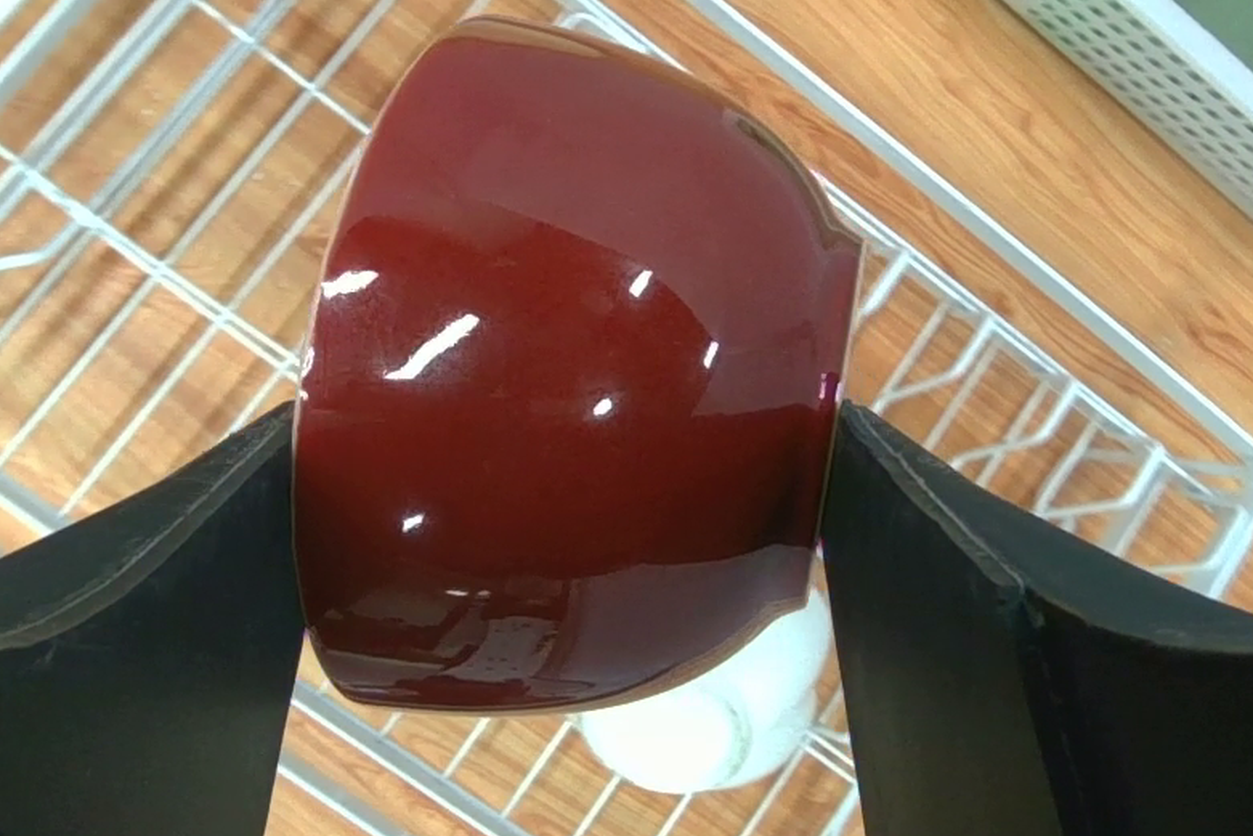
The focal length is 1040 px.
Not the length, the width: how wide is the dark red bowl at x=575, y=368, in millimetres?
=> about 68 millimetres
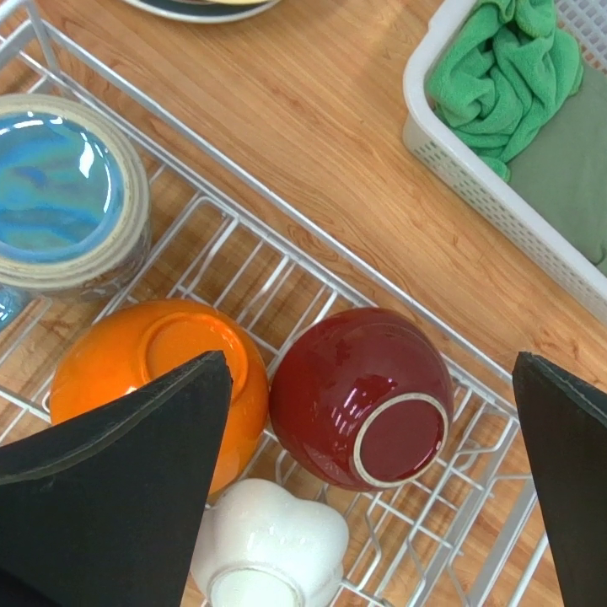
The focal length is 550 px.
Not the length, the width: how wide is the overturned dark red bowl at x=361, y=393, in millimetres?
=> about 107 millimetres
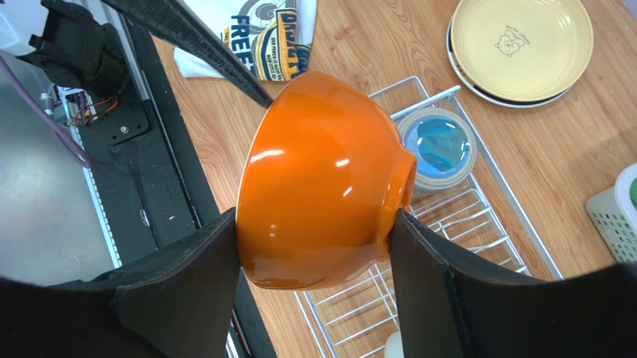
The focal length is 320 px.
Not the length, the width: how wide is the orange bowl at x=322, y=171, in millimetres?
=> about 63 millimetres
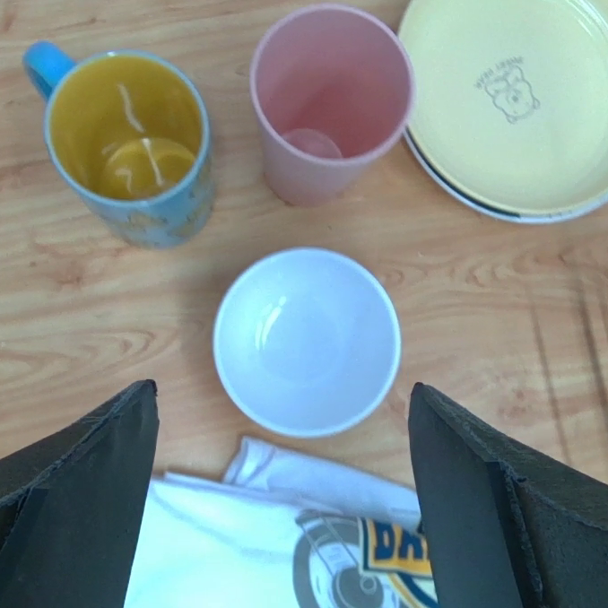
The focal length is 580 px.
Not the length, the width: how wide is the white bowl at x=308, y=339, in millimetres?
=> about 118 millimetres
